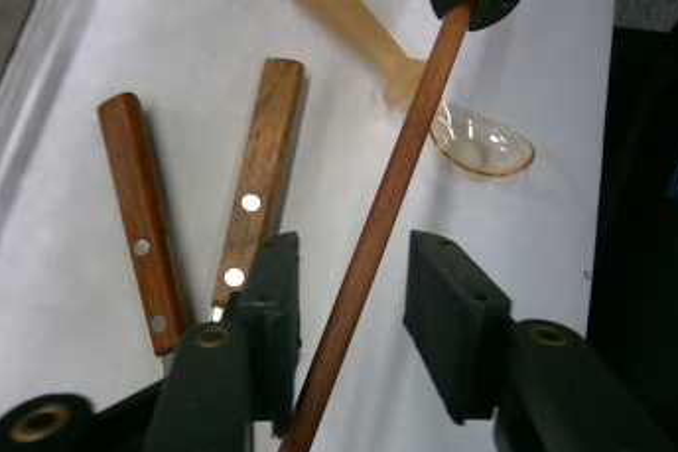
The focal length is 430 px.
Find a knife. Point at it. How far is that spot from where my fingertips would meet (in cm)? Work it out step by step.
Where the fingertips would meet: pixel (355, 265), depth ≈ 11.4 cm
Knife: pixel (263, 178), depth ≈ 15.2 cm
Ahead = object depth - fingertip depth = 15.2 - 11.4 = 3.8 cm
Right of the fingertips ≈ -2.9 cm
Down from the fingertips ≈ -2.8 cm
Straight-line distance = sqrt(ahead^2 + right^2 + down^2) = sqrt(3.8^2 + (-2.9)^2 + (-2.8)^2) = 5.5 cm
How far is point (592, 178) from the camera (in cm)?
16.2
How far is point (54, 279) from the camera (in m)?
0.156
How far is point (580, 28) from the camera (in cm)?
17.8
